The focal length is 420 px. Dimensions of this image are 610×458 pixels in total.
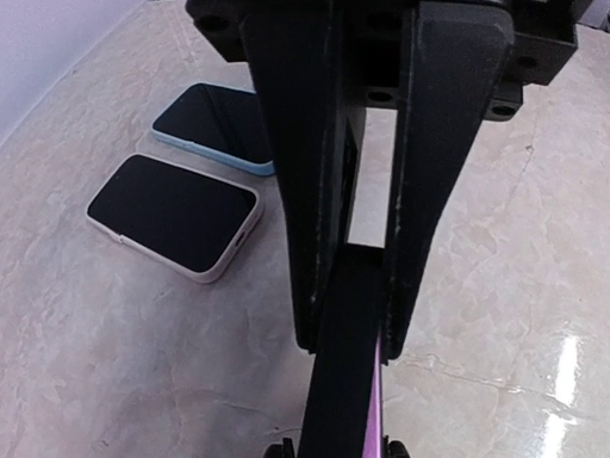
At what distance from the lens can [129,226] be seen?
0.31 meters

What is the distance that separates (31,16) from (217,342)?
1.840ft

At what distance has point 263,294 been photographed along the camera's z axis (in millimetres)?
261

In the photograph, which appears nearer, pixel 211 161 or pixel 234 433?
pixel 234 433

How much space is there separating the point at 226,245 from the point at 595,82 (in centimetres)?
36.4

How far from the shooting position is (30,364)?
26.4 cm

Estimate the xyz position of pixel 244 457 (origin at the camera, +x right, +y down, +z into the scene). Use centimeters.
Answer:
(-3.4, 12.4, 20.5)

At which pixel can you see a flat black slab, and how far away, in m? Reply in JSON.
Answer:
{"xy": [338, 443], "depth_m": 0.072}

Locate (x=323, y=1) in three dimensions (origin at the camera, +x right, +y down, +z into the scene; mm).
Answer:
(3, -46, 77)

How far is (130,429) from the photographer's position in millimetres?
224

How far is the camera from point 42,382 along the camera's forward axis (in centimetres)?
25.3

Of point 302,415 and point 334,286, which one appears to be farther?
point 302,415

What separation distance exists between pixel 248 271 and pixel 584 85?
0.34 meters

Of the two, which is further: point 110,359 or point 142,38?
point 142,38

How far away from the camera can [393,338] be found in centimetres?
9.3

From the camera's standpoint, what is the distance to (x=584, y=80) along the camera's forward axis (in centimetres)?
32.3

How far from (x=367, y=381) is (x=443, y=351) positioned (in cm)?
15.9

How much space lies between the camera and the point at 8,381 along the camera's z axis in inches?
10.19
